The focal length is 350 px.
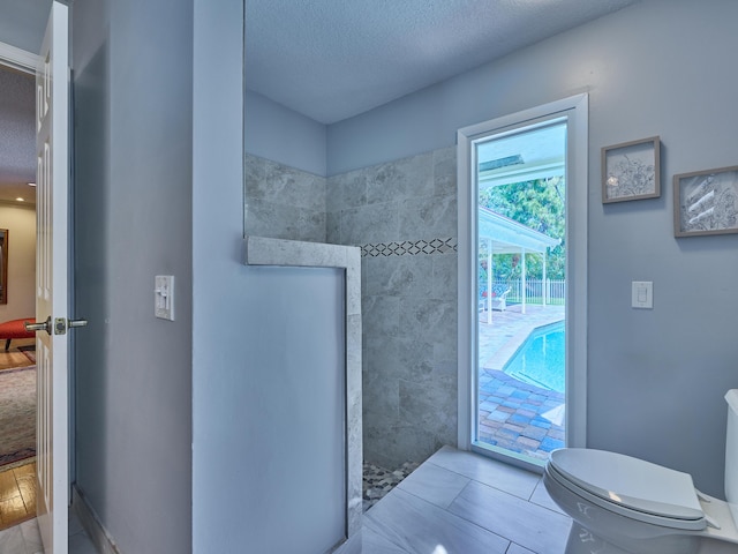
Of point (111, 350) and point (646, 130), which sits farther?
point (646, 130)

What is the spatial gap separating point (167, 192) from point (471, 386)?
193 centimetres

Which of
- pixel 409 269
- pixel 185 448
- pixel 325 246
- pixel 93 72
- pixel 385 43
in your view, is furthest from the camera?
pixel 409 269

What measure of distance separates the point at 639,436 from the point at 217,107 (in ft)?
7.19

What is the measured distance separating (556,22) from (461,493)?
248 centimetres

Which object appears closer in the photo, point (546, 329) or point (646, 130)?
point (646, 130)

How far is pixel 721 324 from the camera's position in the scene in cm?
148

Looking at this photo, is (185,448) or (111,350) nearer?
(185,448)

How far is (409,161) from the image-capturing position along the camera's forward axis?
2.47 meters

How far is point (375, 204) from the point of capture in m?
2.66

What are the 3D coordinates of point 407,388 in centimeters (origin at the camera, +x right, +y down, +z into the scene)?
(27, 79, 249)

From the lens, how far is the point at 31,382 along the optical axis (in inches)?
144

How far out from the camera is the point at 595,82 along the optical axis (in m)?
1.77

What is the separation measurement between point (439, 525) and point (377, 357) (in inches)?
46.9

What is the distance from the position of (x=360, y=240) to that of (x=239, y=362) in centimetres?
184

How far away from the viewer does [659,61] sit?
5.28 ft

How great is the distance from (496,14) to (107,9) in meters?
1.70

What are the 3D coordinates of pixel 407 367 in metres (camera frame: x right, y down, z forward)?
(0.27, 0.64, 2.49)

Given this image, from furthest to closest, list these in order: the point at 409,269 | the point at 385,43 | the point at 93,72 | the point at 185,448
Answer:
the point at 409,269
the point at 385,43
the point at 93,72
the point at 185,448

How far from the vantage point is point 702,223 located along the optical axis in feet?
4.94

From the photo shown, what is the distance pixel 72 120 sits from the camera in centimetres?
168

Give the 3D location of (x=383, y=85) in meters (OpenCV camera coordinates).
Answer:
(0.10, -1.30, 2.38)

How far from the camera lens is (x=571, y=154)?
185 cm
